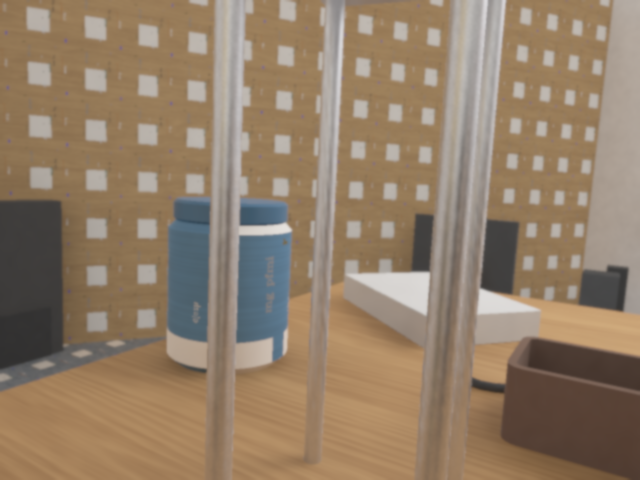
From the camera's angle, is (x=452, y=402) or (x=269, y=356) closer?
(x=452, y=402)

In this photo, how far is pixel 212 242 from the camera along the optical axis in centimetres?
15.0

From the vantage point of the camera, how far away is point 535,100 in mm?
3808

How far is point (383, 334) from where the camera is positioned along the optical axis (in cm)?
45.3

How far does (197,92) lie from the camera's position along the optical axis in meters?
2.85

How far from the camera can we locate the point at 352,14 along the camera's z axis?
314.9cm

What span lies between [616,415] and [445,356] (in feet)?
0.56

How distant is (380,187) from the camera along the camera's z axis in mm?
3388

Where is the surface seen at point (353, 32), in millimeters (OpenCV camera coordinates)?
(208, -1289, 3168)

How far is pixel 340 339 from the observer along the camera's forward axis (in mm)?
433

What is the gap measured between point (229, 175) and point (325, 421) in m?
0.19

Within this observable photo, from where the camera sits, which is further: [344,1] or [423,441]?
[344,1]

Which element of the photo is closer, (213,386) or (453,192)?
(453,192)

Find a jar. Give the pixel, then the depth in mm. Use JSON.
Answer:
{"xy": [253, 289], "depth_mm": 338}

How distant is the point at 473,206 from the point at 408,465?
0.13 metres

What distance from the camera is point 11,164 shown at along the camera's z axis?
254.7cm

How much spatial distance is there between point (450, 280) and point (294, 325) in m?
0.35

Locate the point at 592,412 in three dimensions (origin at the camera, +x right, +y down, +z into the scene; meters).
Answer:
(0.133, 0.084, 0.250)
